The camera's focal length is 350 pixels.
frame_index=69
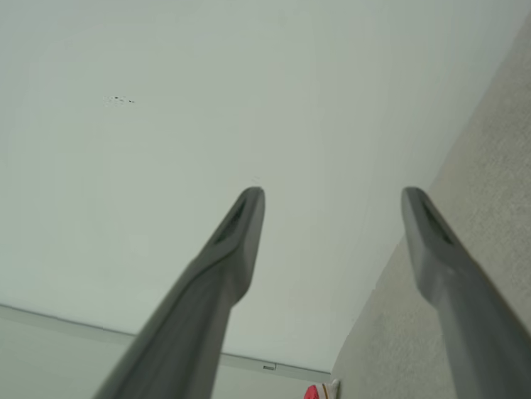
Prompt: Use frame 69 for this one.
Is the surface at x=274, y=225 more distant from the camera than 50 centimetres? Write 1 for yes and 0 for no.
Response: 1

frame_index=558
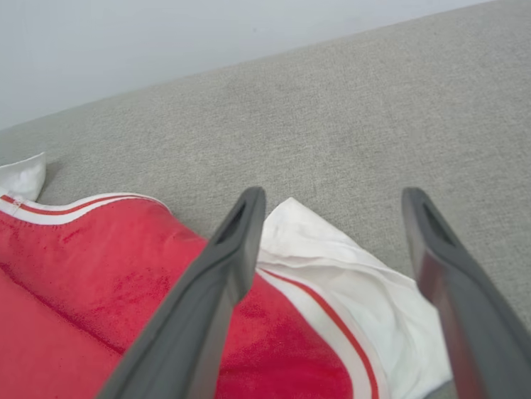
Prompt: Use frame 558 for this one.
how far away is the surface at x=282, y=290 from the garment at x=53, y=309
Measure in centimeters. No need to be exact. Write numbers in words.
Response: fourteen centimetres

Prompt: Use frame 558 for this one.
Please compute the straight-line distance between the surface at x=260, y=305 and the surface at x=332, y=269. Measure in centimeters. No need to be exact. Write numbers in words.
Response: five centimetres

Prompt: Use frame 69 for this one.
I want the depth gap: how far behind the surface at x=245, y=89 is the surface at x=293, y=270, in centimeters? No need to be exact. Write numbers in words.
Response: twenty-four centimetres

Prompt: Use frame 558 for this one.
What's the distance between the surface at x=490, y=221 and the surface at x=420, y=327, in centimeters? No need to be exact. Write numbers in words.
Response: eight centimetres

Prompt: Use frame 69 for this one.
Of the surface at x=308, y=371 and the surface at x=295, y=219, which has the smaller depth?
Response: the surface at x=295, y=219

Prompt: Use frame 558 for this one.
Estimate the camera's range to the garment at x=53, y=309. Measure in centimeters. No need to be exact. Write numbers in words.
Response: twenty-two centimetres

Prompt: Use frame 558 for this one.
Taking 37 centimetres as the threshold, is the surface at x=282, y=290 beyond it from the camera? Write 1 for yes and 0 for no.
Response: 0

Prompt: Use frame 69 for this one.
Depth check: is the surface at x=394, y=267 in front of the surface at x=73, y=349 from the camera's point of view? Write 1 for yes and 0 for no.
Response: 1

